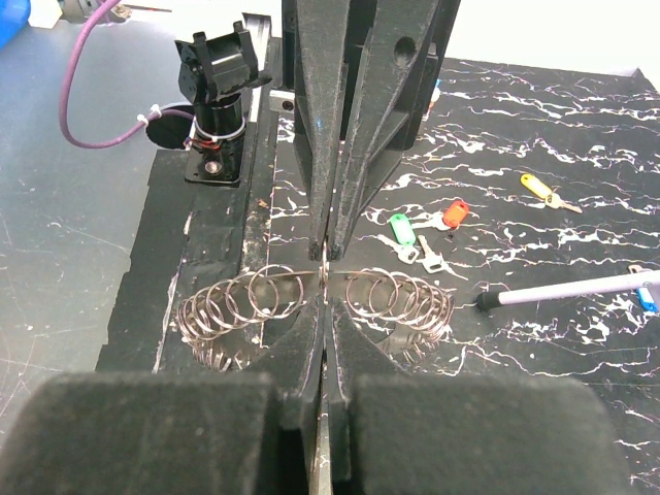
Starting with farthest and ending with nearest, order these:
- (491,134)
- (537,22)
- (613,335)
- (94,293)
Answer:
(537,22), (491,134), (613,335), (94,293)

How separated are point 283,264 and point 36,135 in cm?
37.9

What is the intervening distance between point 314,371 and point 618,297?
1.774 feet

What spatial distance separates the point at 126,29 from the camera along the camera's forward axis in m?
0.678

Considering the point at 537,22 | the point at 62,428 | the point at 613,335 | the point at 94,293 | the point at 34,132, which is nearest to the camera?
the point at 62,428

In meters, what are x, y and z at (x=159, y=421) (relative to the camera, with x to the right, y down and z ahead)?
(-0.013, 0.013, 0.031)

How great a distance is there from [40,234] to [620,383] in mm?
653

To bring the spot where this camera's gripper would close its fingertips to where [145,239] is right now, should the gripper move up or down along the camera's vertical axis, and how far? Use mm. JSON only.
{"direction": "up", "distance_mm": 33}

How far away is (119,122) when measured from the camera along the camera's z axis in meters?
0.556

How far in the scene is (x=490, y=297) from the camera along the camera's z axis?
1.453 feet

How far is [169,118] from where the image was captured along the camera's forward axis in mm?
572

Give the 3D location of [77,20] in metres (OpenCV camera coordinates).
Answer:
(-0.431, -0.395, 0.681)

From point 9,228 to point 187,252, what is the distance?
0.199 meters

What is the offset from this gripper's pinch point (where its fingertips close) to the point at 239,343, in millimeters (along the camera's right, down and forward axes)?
(-90, 74, 260)

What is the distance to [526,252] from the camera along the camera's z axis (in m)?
0.509

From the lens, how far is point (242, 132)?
0.554 m

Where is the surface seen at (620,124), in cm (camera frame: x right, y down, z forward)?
(49.8, -21.9, 68.7)

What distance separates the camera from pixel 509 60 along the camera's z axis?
763mm

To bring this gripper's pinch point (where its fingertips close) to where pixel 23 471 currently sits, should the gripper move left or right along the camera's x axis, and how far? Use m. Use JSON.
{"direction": "left", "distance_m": 0.020}

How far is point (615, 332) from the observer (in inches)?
18.12

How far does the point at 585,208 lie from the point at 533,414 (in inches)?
25.14

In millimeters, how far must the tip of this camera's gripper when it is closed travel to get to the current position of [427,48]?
103

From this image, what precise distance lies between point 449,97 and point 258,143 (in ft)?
1.091

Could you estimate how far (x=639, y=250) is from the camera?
534 millimetres

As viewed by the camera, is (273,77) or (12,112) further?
(273,77)

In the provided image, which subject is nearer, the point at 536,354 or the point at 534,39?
the point at 536,354

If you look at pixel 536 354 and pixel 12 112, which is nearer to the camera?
pixel 536 354
